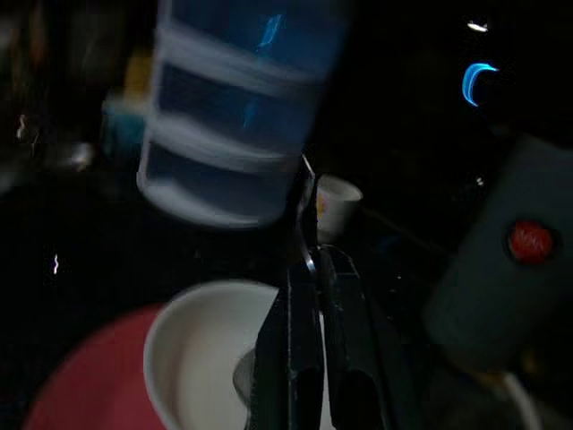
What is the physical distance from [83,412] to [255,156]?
0.315 meters

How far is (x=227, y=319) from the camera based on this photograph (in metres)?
0.290

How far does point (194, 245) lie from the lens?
45.0 cm

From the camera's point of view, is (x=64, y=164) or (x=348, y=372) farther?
(x=64, y=164)

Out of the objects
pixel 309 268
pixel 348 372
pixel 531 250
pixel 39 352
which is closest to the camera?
pixel 348 372

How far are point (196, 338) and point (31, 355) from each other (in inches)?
4.33

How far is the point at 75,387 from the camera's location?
0.234 meters

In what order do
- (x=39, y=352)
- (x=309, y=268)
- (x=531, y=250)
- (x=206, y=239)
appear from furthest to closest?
1. (x=206, y=239)
2. (x=531, y=250)
3. (x=39, y=352)
4. (x=309, y=268)

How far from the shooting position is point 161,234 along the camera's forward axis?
44.6cm

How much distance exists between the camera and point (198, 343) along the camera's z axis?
275 mm

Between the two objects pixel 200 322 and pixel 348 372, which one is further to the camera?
pixel 200 322

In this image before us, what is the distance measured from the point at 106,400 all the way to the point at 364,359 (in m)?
0.233

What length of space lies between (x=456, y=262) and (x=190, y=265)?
300 mm

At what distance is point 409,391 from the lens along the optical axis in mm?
64

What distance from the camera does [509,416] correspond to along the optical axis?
1.227 feet

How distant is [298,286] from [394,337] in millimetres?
25

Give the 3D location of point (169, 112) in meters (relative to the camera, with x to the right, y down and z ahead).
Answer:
(-0.143, -0.117, 0.442)

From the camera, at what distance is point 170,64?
40.5 cm

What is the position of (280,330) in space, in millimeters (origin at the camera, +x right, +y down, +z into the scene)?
(-1, 26, 76)

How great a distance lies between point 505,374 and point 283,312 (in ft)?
1.517

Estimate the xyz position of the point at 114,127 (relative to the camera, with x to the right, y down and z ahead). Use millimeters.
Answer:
(-273, -127, 571)

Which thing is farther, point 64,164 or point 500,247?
point 64,164

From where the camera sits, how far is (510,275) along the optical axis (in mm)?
348
